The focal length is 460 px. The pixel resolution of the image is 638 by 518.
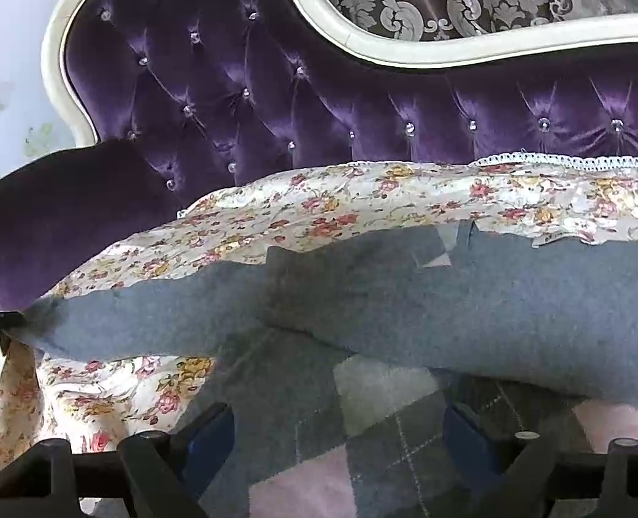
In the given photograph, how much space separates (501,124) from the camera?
0.530 m

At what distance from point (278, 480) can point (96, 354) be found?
254 millimetres

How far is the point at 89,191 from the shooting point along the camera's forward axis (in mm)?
631

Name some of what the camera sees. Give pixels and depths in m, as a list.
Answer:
- grey sweater (518,304): 0.281 m
- purple tufted sofa (272,76): 0.654 m
- floral cover (334,199): 0.533 m

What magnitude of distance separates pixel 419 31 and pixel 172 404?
22.31 inches

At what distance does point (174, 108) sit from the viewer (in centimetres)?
68.4

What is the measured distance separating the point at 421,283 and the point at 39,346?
39.6 centimetres

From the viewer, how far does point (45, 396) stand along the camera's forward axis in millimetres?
355

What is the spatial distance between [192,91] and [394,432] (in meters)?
0.623

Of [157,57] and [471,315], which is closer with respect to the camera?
[471,315]

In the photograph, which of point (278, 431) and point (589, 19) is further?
point (589, 19)

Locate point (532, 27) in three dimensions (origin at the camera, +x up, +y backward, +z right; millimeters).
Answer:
(300, -481, 262)

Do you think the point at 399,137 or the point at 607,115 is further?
the point at 399,137

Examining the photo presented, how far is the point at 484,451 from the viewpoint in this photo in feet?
0.302

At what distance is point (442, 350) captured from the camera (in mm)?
264

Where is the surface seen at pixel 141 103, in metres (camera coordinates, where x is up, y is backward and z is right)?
(0.256, -0.673, -0.286)

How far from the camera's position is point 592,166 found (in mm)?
459

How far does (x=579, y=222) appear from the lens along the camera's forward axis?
360mm
